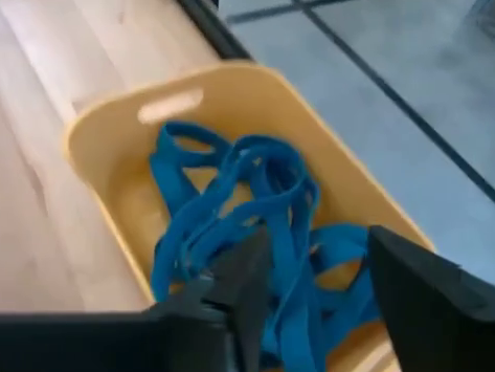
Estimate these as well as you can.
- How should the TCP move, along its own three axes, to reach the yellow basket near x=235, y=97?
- left 45mm, up 30mm, forward 160mm
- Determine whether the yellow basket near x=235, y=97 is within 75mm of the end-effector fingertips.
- no
